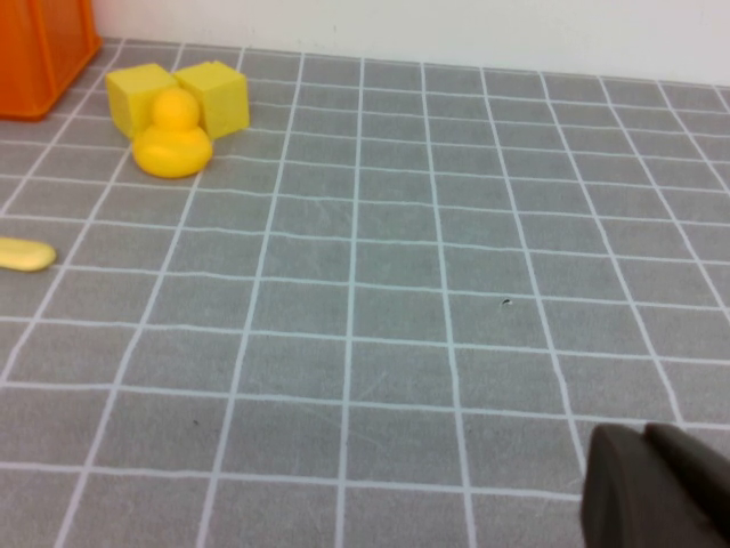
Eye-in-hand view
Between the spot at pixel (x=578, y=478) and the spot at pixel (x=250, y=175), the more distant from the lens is the spot at pixel (x=250, y=175).
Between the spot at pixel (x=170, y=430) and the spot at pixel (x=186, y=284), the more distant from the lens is the spot at pixel (x=186, y=284).
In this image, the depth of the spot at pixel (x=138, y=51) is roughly 57.1 cm.
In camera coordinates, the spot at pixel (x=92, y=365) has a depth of 31.4 cm.
